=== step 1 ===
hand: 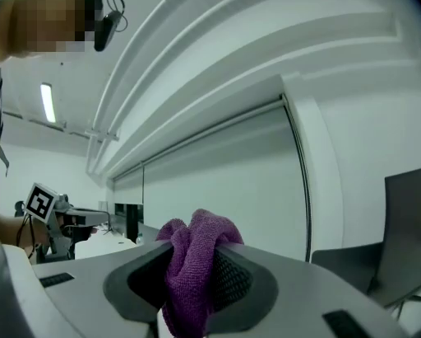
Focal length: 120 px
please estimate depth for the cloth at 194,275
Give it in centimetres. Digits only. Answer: 6.7
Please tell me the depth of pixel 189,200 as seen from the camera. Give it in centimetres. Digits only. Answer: 103.4
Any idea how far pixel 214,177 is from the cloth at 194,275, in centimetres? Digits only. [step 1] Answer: 86.3
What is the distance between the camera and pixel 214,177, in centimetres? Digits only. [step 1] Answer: 92.9
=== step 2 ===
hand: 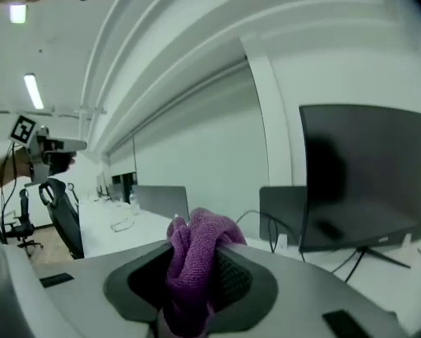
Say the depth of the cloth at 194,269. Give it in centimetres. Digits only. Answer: 6.9
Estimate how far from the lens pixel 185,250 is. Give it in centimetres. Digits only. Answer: 8.4
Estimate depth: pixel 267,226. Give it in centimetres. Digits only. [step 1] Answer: 66.3
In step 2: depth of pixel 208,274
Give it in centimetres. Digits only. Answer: 7.1
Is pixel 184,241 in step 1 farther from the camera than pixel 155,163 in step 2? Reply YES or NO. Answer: NO
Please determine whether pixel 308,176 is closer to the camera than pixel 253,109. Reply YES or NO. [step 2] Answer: YES
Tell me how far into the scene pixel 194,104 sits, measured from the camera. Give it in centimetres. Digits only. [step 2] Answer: 98.7
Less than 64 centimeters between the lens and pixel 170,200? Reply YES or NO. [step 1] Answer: NO
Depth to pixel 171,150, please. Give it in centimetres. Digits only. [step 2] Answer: 117.9
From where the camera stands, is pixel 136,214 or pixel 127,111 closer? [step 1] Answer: pixel 127,111
